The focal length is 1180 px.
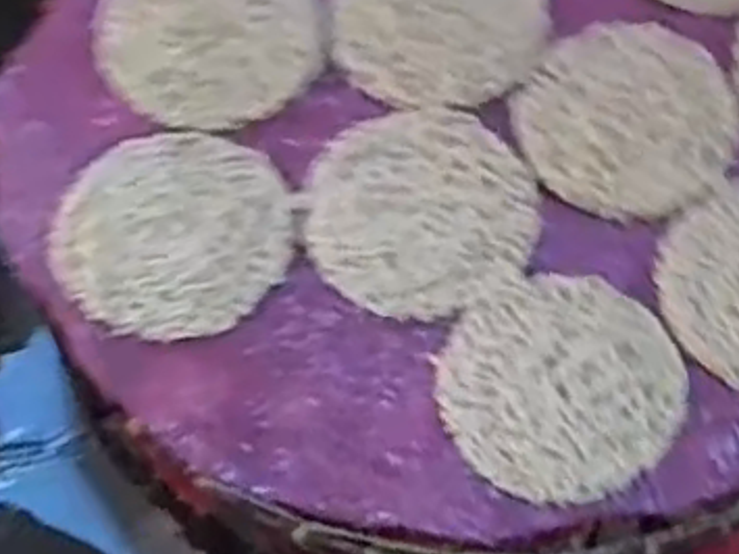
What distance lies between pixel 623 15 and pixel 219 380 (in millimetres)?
206

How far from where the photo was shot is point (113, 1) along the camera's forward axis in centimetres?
48.1

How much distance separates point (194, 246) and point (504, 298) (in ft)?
0.36

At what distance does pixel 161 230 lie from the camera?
432 mm

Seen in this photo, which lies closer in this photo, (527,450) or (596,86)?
(527,450)

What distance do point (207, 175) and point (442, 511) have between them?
0.15 m

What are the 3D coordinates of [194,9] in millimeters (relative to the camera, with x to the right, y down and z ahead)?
(-65, -101, 480)

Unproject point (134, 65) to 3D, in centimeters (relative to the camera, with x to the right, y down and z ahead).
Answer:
(-8.5, -7.7, 46.8)

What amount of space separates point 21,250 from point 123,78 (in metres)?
0.08

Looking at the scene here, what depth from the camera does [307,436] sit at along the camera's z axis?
16.06 inches

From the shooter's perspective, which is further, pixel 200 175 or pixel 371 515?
pixel 200 175

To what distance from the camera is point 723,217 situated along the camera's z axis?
1.365ft

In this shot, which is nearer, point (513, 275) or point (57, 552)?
point (513, 275)

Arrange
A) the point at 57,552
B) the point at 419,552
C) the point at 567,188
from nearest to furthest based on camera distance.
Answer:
the point at 419,552
the point at 567,188
the point at 57,552

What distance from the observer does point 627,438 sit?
1.254ft

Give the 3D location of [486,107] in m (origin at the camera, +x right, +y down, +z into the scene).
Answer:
(0.044, -0.063, 0.449)

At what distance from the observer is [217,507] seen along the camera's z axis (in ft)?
1.31

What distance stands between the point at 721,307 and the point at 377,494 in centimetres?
13.5

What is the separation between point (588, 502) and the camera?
0.38 meters

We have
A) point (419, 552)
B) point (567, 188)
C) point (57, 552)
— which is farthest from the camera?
point (57, 552)

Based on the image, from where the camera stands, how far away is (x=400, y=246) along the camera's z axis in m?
0.42

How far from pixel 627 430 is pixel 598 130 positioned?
117 millimetres

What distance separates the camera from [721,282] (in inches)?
15.95
